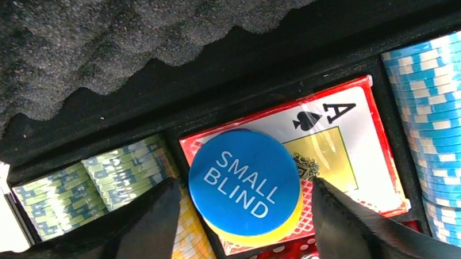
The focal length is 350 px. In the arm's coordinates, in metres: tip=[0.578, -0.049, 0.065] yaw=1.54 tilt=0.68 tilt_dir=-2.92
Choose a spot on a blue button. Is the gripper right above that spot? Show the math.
Blue button: pixel (243, 177)
Where the gripper would land: (243, 189)
Offset right in the picture ~ 0.000 m
Offset up in the picture ~ 0.006 m
Picture right, in the arm's axes = (cos(yaw), sin(yaw)) = (cos(1.54), sin(1.54)) = (0.031, 1.000)
Picture up, in the arm's axes = (-sin(yaw), cos(yaw)) = (-1.000, 0.031)
Move = offset right * picture right + offset up * picture up = 0.000 * (0.031, 1.000) + 0.006 * (-1.000, 0.031) = (-0.006, 0.000) m
Goal = tip + move = (0.578, -0.049) + (-0.006, 0.000) = (0.572, -0.049) m
Distance to move = sqrt((-0.006)**2 + 0.000**2) = 0.006 m
Lined up (within 0.02 m)? 0.006 < 0.02, so yes
